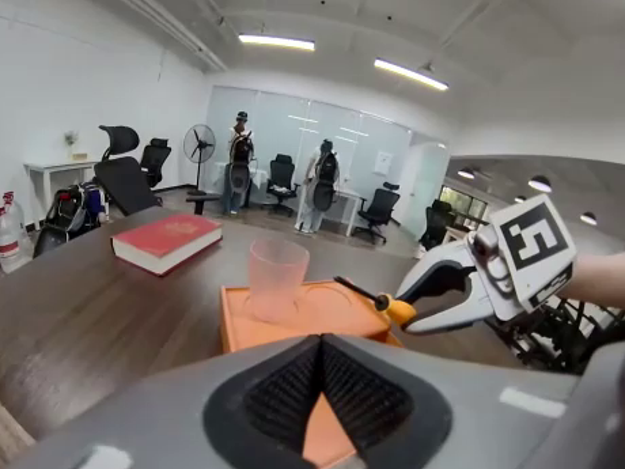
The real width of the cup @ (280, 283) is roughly 0.065 metres.
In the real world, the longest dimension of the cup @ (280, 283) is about 0.114 metres.
